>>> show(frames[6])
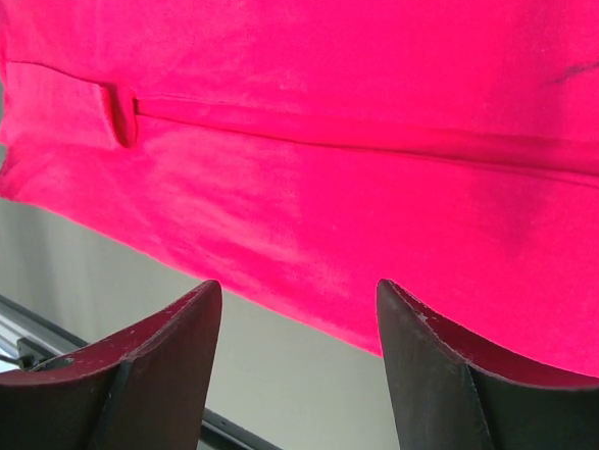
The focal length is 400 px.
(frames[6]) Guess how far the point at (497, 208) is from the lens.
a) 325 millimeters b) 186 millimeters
b)
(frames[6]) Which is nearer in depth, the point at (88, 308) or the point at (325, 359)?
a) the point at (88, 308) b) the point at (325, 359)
b)
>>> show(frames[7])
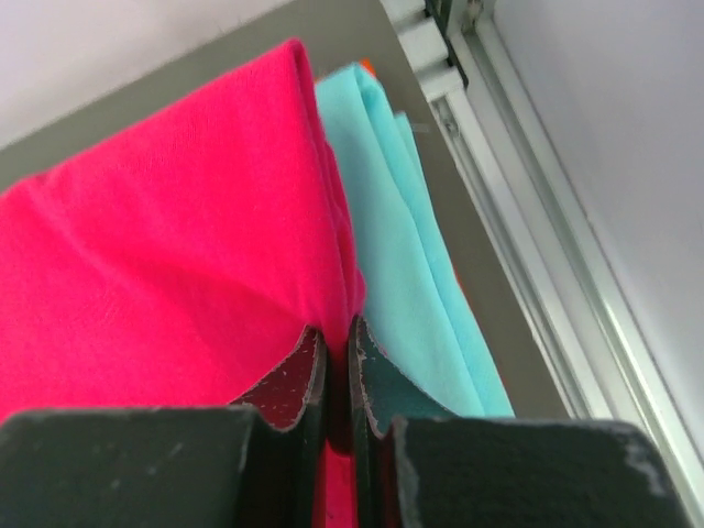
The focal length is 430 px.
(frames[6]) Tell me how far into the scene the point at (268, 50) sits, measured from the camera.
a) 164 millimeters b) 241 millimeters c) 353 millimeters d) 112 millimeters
b)
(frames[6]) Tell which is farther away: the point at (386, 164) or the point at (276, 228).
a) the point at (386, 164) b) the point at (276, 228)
b)
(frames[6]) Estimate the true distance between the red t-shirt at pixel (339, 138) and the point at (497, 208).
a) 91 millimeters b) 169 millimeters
a)
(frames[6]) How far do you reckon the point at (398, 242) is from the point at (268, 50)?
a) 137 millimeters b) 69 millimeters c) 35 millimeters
a)
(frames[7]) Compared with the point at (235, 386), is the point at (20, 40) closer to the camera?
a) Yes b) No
b)
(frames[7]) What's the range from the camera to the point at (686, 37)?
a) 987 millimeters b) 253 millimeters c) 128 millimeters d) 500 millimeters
c)
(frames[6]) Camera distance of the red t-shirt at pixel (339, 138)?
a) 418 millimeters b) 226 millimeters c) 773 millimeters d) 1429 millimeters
b)
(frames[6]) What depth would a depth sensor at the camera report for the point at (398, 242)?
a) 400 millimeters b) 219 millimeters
b)
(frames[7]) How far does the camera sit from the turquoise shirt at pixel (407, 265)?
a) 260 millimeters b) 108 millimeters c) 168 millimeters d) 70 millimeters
c)
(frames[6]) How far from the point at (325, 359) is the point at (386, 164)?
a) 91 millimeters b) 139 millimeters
b)
